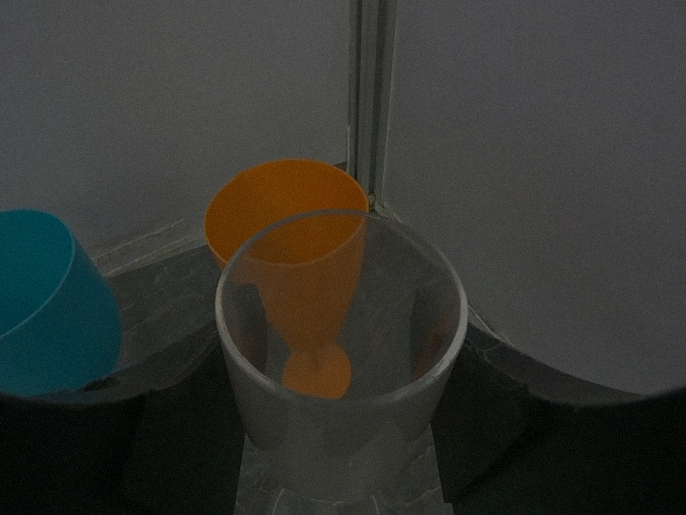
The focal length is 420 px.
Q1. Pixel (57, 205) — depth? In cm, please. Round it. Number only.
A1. 34

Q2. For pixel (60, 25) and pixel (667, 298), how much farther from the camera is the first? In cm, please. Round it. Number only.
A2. 4

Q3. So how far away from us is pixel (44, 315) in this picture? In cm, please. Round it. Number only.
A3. 17

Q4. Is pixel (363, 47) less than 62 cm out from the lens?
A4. yes

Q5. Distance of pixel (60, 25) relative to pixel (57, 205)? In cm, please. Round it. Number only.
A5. 14

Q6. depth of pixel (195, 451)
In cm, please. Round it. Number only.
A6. 8

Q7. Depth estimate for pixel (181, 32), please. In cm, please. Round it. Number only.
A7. 31

